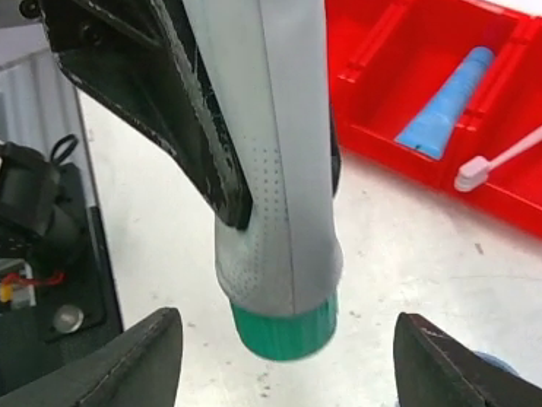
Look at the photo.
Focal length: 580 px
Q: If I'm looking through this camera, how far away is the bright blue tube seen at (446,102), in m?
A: Roughly 0.55 m from the viewpoint.
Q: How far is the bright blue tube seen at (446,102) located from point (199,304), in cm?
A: Roughly 31 cm.
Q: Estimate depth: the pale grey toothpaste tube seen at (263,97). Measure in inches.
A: Roughly 4 in from the viewpoint.
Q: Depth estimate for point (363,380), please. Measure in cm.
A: Around 49 cm.
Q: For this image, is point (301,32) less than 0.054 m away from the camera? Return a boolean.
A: False
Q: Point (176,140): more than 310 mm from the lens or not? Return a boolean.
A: False
